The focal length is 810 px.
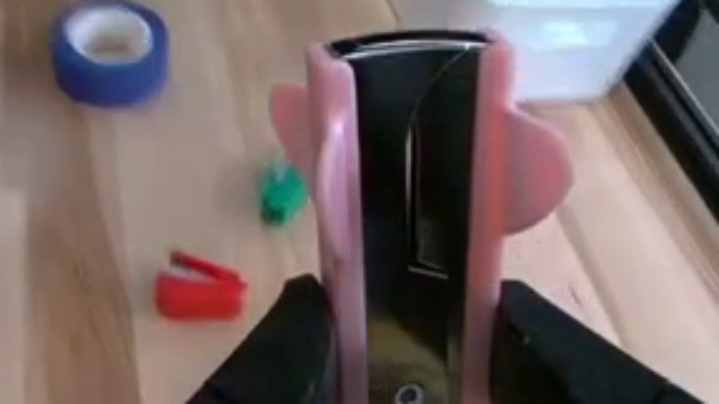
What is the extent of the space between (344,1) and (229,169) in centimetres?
16.6

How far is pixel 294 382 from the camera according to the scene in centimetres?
7.6

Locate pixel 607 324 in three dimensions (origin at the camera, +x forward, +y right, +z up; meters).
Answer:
(0.396, 0.120, -0.059)

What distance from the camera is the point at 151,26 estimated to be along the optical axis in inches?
16.98

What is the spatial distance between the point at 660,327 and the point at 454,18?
188 mm

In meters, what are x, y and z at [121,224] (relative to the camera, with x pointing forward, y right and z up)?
(0.378, -0.112, -0.010)

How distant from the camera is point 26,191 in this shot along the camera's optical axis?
1.243 ft

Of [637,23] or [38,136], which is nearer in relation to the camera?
[38,136]

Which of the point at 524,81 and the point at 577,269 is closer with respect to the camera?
the point at 577,269

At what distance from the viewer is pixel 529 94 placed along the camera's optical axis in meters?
0.478

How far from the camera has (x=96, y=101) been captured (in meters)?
0.419

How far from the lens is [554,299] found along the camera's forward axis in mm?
399

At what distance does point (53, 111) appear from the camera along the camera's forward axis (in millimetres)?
414

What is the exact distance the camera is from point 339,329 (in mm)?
97

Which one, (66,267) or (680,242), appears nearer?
(66,267)

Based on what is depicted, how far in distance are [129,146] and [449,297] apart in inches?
13.35

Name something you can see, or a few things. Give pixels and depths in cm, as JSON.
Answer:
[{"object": "pink stapler", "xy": [409, 199], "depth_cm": 9.3}]

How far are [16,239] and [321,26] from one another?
0.228m
